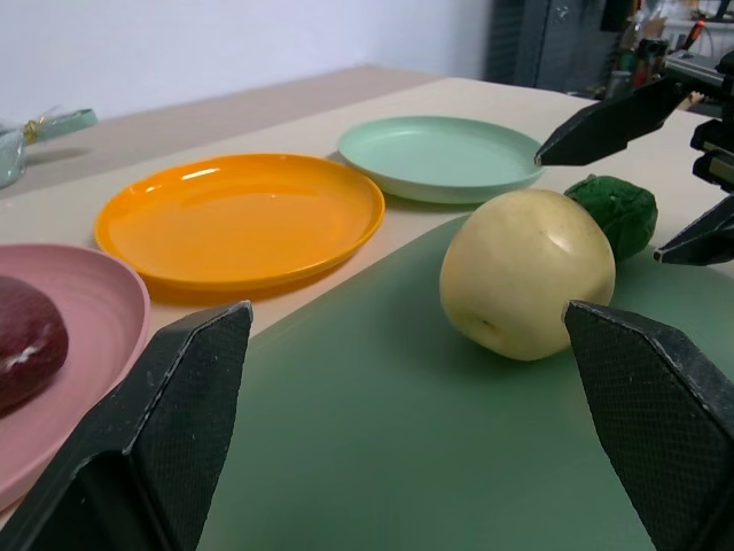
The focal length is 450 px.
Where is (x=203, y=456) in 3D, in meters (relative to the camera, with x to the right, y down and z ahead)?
(-0.026, 0.029, 0.072)

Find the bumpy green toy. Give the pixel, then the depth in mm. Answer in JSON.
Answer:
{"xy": [615, 211], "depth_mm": 250}

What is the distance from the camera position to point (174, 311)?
0.24m

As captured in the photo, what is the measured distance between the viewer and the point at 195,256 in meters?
0.29

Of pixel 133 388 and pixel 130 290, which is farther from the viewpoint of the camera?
pixel 130 290

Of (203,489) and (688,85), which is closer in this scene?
(203,489)

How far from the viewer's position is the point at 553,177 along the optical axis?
16.19 inches

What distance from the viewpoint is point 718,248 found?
0.511ft

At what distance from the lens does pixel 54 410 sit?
18.0 cm

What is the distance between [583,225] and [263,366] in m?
0.15

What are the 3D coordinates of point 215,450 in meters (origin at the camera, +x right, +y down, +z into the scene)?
(-0.026, 0.029, 0.076)

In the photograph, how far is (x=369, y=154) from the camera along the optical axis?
436 millimetres

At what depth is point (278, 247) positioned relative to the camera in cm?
30.0

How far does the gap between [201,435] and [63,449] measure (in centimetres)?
2.0

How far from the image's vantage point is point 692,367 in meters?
0.07

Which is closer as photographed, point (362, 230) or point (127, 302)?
point (127, 302)

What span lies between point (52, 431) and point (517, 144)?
16.82 inches

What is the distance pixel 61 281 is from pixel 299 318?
0.441ft
